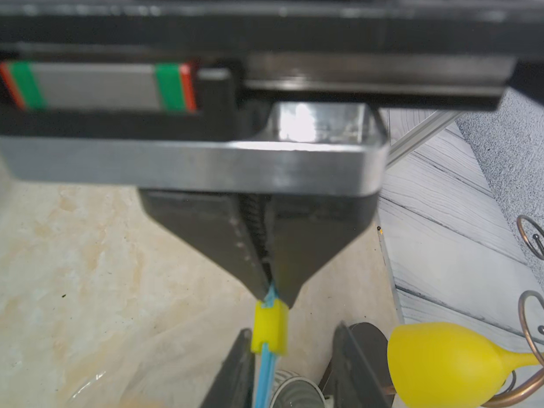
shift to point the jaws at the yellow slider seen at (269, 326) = Left by 9 millimetres / up by 6 millimetres
